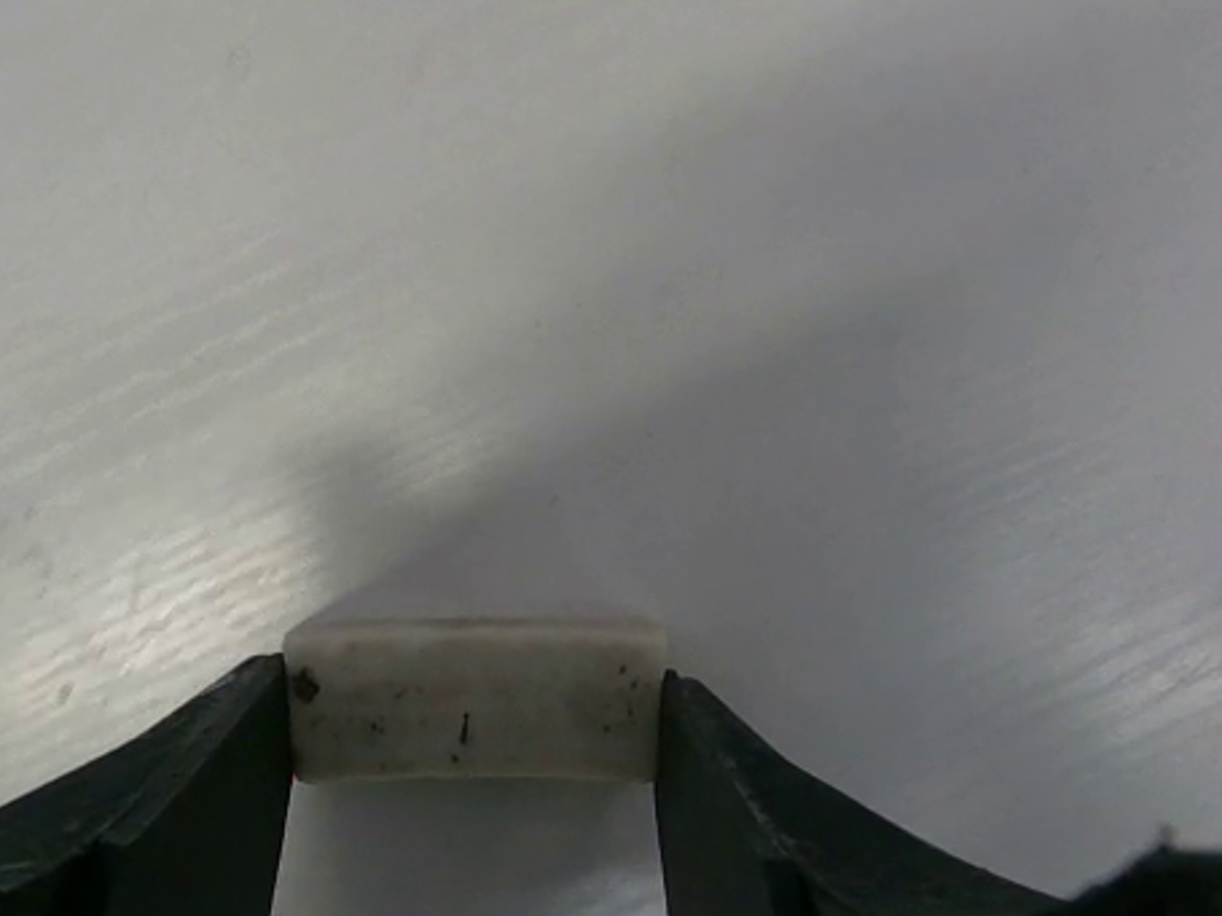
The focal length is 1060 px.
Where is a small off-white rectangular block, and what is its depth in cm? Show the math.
Position in the image: (393, 699)
Edge pixels: (475, 621), (475, 774)
Apparent size = 774 - 621 = 153 px
True size ≈ 2.1 cm
Distance = focal length × true size / apparent size = 1060 × 2.1 / 153 = 14.5 cm
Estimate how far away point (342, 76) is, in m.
0.141
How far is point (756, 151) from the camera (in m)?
0.142
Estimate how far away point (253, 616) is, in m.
0.152
